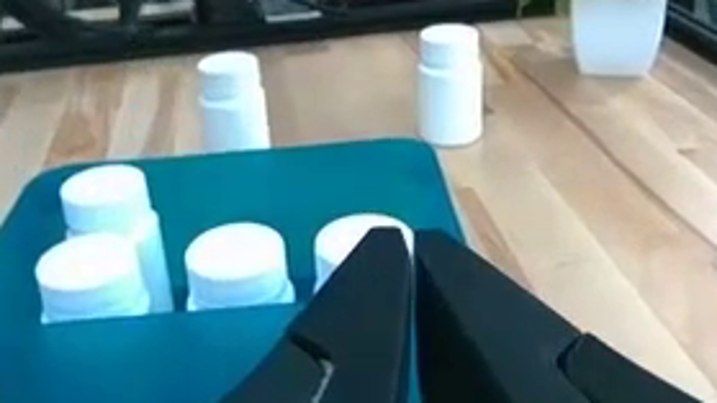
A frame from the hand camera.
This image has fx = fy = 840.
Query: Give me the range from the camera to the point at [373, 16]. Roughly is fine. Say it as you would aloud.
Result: Seventy-four centimetres
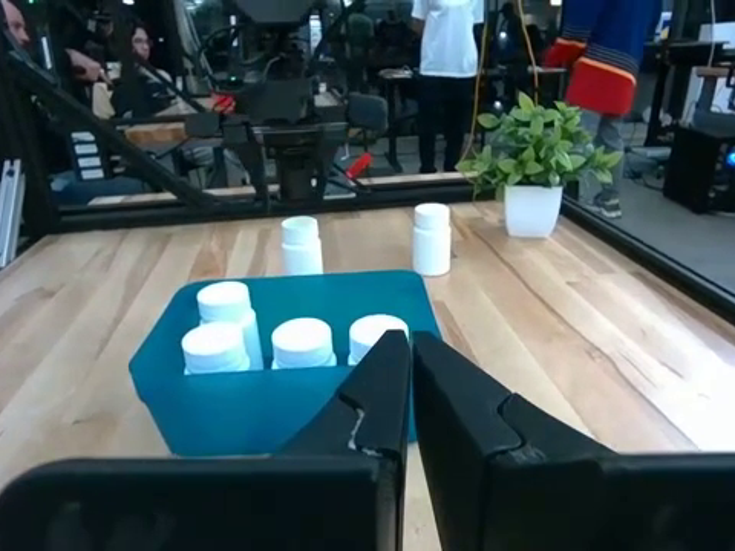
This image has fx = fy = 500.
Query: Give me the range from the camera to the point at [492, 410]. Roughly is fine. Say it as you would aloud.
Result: Seven centimetres
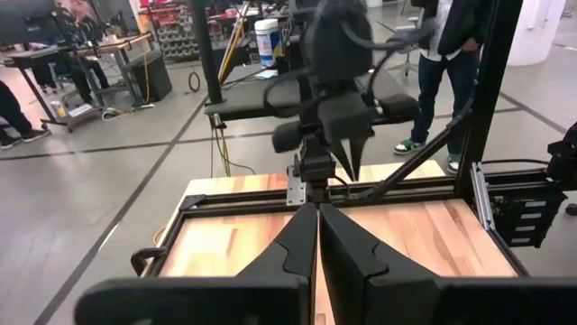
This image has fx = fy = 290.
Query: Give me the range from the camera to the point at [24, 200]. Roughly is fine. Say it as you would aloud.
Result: Two hundred forty-one centimetres
